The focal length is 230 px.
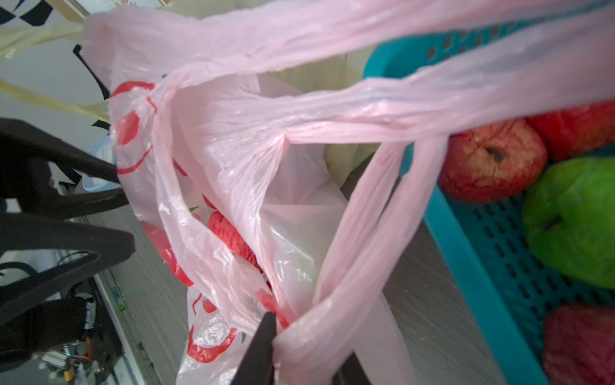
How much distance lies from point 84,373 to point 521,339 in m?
0.55

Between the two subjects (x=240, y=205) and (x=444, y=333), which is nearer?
(x=240, y=205)

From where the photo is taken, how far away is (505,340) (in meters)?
0.10

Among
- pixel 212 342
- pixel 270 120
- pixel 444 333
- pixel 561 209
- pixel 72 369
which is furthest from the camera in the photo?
pixel 72 369

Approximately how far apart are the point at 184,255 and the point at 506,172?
7.79 inches

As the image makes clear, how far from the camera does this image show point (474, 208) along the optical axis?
0.645ft

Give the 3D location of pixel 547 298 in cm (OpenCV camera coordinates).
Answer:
(17.6, 7.2, 17.0)

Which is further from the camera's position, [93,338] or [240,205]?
[93,338]

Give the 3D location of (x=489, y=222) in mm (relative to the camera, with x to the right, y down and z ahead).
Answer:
(150, 23, 191)

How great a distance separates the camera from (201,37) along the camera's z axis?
0.09 meters

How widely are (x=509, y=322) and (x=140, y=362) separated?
43.8 cm

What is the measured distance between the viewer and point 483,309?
0.10m

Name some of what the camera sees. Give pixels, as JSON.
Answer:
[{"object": "apple", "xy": [232, 240]}]

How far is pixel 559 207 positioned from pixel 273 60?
18.2cm

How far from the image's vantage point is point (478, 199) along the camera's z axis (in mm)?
163

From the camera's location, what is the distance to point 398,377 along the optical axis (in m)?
0.12

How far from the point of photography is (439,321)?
0.20 m

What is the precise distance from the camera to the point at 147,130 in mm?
104
